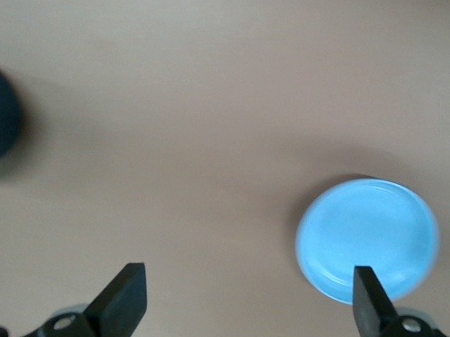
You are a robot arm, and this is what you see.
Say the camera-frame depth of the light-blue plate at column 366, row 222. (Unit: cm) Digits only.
52.2
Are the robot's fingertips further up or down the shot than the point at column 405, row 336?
up
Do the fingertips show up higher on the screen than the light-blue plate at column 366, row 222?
no
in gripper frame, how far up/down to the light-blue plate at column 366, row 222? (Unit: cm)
9.7 down
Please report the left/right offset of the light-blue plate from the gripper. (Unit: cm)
14.8 to the right
